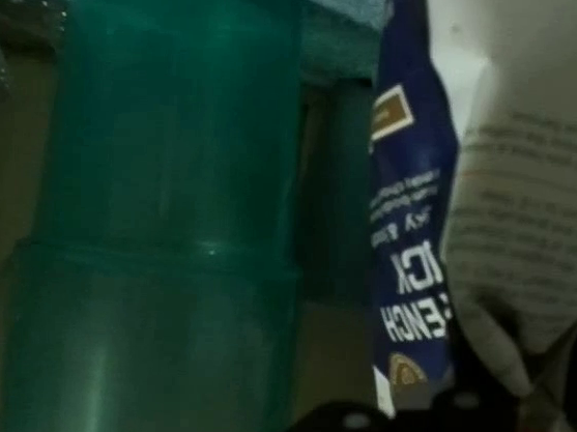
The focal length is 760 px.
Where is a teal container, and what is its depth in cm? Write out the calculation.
Location: (169, 168)
Opposite edges: (57, 93), (299, 123)
Size in the image = sqrt((299 - 57)^2 + (123 - 93)^2) = 244 px
True size ≈ 7.1 cm
Depth = focal length * true size / size in the image = 760 * 7.1 / 244 = 22.1 cm
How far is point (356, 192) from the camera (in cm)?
33.6
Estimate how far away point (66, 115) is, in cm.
21.7
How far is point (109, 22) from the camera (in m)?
0.21
